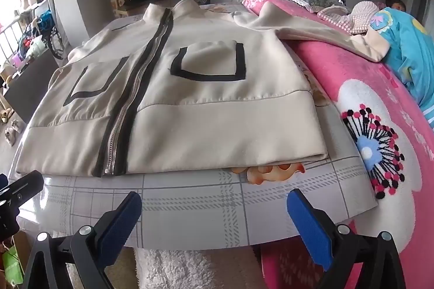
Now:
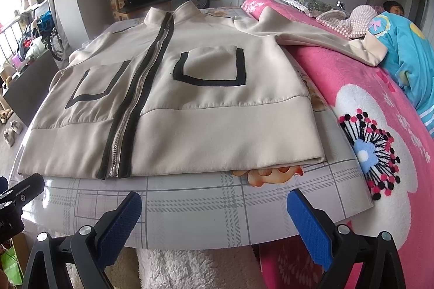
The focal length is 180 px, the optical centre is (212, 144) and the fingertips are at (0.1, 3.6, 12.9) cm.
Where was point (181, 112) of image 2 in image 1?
[179, 108]
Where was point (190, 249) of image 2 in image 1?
[187, 250]
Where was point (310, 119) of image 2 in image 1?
[312, 114]
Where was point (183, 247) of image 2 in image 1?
[180, 247]
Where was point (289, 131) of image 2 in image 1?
[291, 127]
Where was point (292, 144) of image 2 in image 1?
[293, 140]
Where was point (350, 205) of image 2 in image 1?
[353, 204]
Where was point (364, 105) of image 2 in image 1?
[367, 101]
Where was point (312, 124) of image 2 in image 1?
[315, 120]
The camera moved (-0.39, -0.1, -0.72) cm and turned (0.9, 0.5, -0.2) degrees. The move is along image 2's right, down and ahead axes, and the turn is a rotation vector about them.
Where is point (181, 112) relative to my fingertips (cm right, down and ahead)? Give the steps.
Same point in image 1: (179, 108)
Lens distortion: small
Without the rotation = (179, 108) rotated by (-0.9, -0.5, 0.2) degrees = (178, 111)
Parallax in x = 178 - 181 = -3 px, too small to triangulate
Depth by eye ~ 22.3 cm
Right of the camera = (x - centre x) * depth / focal length = (181 - 212) * 22.3 / 180 = -3.8 cm
Down from the camera = (y - centre y) * depth / focal length = (112 - 144) * 22.3 / 180 = -4.0 cm
From the fingertips = (right, down, depth) - fingertips = (-3.8, -4.0, 22.3) - (0.1, 3.6, 12.9) = (-3.9, -7.6, 9.4) cm
Between the fingers? no
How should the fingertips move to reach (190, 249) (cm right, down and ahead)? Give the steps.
Same point in image 1: (187, 250)
Lens distortion: too large to triangulate
Depth by eye ~ 14.6 cm
Right of the camera ~ -2.1 cm
Down from the camera ~ 9.9 cm
From the fingertips = (right, down, depth) - fingertips = (-2.1, 9.9, 14.6) - (0.1, 3.6, 12.9) = (-2.2, 6.3, 1.7) cm
Between the fingers? no
